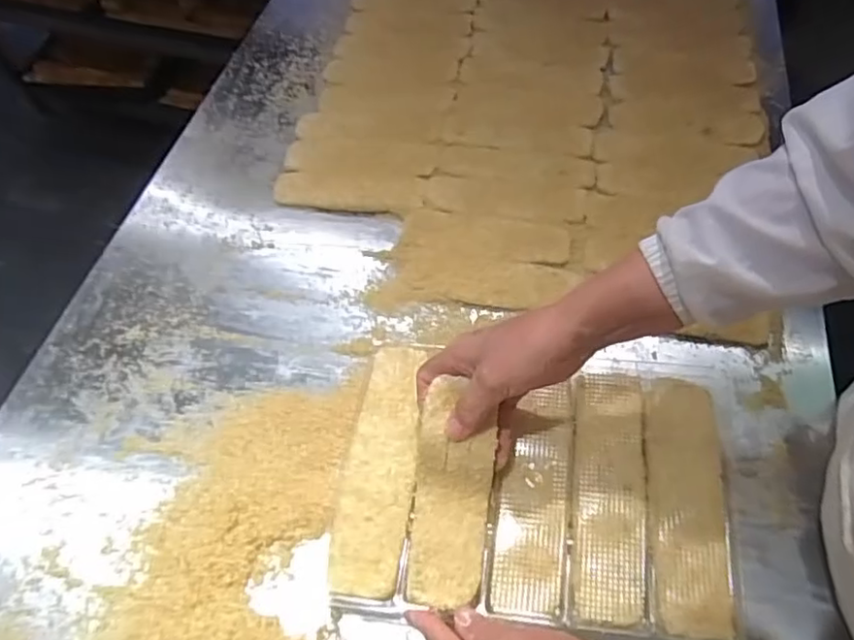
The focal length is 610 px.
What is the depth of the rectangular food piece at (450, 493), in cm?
45.9
